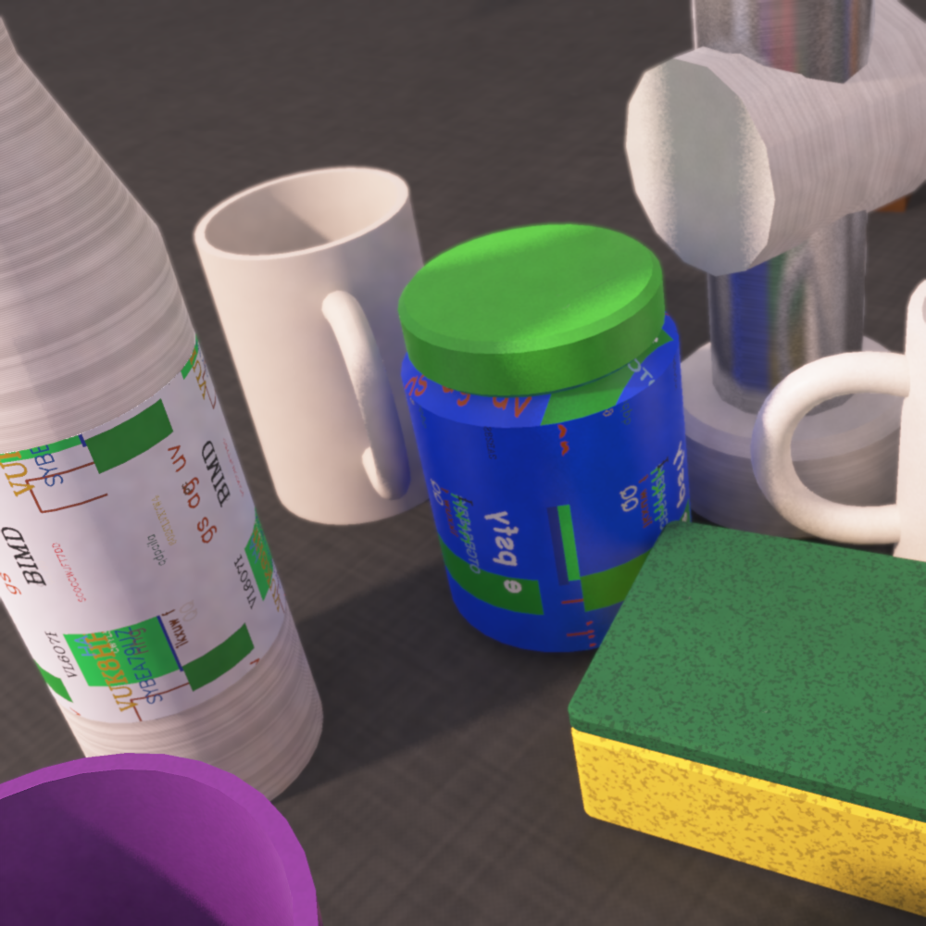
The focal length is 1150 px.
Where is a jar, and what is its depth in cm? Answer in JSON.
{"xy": [545, 425], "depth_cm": 26.2}
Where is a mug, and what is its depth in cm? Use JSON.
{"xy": [838, 381], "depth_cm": 27.5}
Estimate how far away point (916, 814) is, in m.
0.216
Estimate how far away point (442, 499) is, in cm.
29.4
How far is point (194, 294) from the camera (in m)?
0.545
